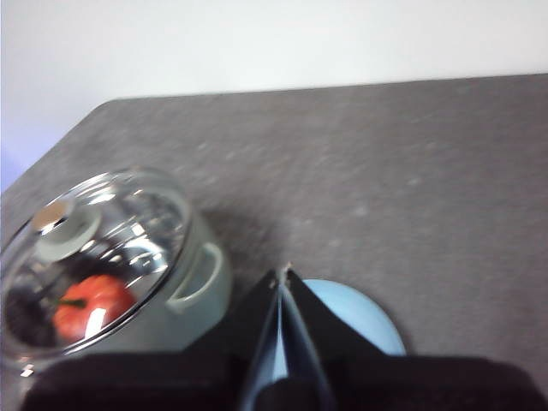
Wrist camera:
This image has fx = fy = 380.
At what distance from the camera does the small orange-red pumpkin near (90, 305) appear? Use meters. 0.400 m
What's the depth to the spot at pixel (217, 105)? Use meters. 0.871 m
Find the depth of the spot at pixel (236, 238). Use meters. 0.562 m
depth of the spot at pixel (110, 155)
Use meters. 0.835 m
